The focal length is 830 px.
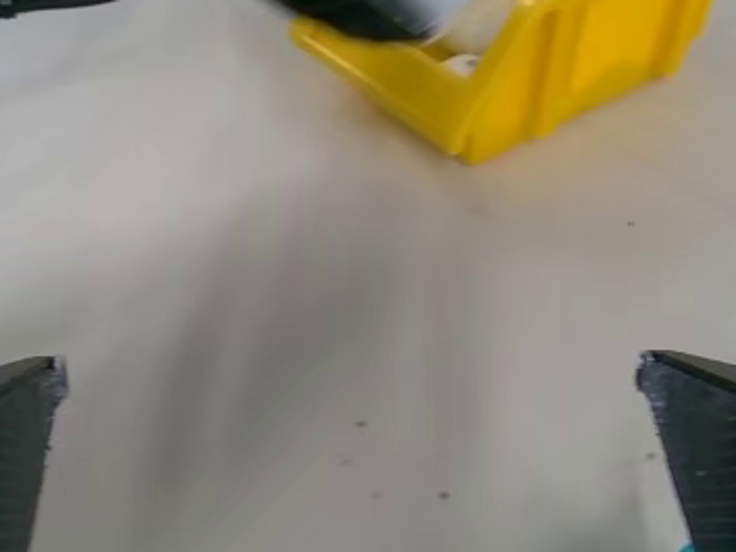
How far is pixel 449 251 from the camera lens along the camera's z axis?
1.074ft

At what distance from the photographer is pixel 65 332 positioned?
0.960ft

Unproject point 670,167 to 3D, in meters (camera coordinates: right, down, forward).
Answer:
(0.131, -0.047, 0.369)

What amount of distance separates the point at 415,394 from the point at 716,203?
0.166 m

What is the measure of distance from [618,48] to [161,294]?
228 mm

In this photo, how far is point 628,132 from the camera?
38.8 centimetres

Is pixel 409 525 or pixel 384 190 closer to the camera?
pixel 409 525

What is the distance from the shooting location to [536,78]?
35.1 centimetres

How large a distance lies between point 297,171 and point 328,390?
122 millimetres

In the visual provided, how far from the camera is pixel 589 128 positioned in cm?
38.9

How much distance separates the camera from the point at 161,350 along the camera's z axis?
11.29 inches

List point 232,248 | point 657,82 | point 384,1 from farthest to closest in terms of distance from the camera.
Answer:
point 657,82
point 232,248
point 384,1

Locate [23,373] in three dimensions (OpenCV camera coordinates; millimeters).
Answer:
(-39, 11, 90)

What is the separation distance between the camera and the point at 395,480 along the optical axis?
250 mm

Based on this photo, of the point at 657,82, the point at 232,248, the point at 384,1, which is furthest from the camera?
the point at 657,82

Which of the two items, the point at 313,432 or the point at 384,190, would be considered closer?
the point at 313,432

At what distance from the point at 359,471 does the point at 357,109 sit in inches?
7.97

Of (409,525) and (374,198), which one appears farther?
(374,198)

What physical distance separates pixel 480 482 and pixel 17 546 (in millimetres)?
187

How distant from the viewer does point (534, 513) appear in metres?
0.242

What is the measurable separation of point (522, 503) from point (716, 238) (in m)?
0.154

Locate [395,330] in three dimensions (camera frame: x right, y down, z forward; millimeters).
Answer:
(9, 20, 296)

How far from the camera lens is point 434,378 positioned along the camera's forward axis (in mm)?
280
